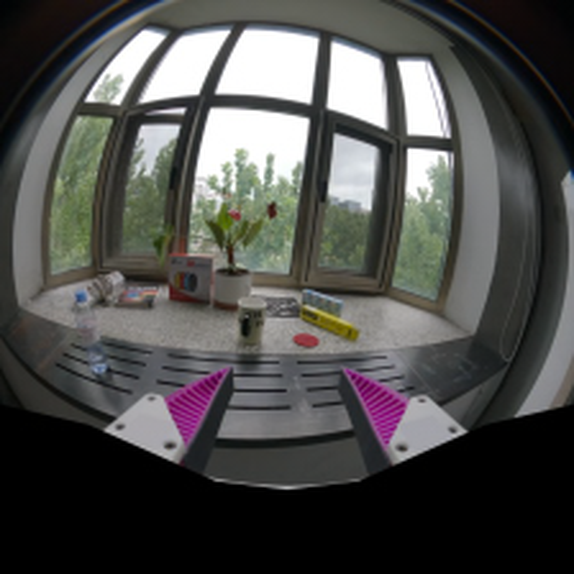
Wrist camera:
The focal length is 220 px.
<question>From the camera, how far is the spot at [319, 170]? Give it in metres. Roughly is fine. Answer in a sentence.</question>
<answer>From the viewpoint of this photo, the spot at [319, 170] is 1.12 metres away.</answer>
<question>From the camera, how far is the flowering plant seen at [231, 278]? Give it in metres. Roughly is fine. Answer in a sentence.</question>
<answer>Seen from the camera, the flowering plant seen at [231, 278] lies at a depth of 0.89 metres.</answer>
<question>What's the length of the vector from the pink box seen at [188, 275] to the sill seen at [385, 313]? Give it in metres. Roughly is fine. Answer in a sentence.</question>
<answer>As the crow flies, the pink box seen at [188, 275] to the sill seen at [385, 313] is 1.00 metres.</answer>
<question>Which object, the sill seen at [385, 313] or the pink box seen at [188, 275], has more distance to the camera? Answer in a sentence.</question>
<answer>Of the sill seen at [385, 313] and the pink box seen at [188, 275], the one with the larger depth is the sill.</answer>
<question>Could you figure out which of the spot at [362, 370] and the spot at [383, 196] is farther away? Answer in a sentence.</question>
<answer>In this photo, of the spot at [362, 370] and the spot at [383, 196], the more distant one is the spot at [383, 196].</answer>
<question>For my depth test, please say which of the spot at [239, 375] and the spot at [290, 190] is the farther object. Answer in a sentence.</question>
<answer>From the camera's viewpoint, the farther of the spot at [239, 375] and the spot at [290, 190] is the spot at [290, 190].</answer>
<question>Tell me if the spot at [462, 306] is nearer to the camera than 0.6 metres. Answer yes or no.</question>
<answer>no</answer>
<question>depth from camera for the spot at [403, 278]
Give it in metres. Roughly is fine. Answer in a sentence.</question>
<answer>The spot at [403, 278] has a depth from the camera of 1.41 metres.</answer>
